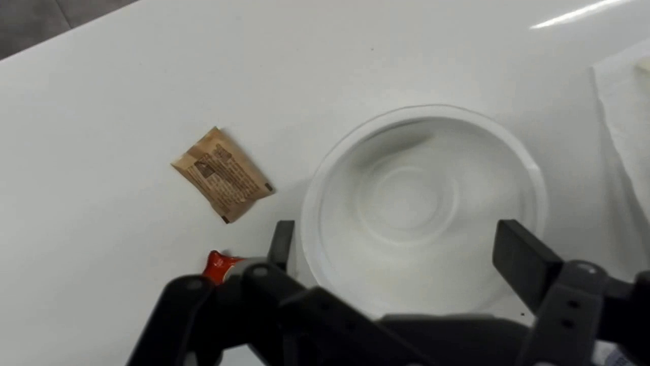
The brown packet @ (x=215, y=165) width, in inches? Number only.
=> 2.4
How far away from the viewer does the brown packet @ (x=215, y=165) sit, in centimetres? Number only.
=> 27.3
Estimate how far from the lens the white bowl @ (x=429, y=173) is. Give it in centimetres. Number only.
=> 28.2
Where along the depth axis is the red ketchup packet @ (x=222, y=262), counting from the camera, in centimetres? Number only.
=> 29.9
